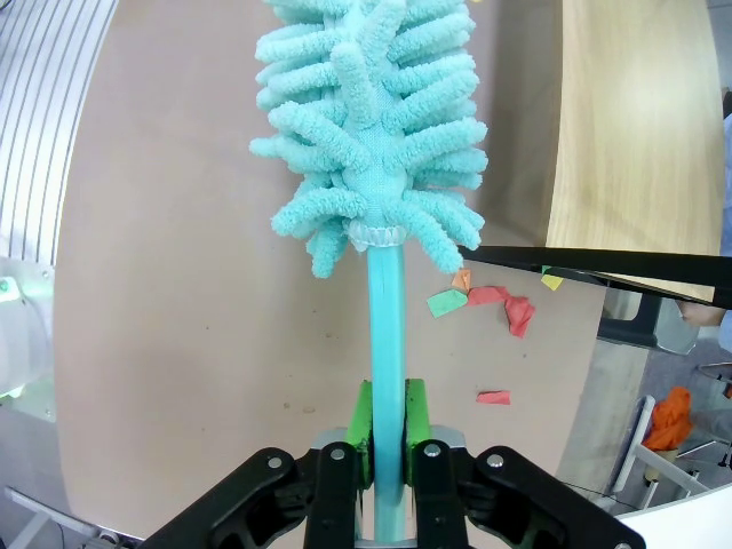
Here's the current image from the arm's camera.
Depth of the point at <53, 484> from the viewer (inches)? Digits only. 46.3
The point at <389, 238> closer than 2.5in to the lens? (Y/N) N
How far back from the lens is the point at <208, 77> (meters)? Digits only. 0.343
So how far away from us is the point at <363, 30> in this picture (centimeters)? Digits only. 9.2
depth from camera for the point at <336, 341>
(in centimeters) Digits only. 38.7
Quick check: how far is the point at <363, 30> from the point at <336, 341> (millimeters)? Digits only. 318
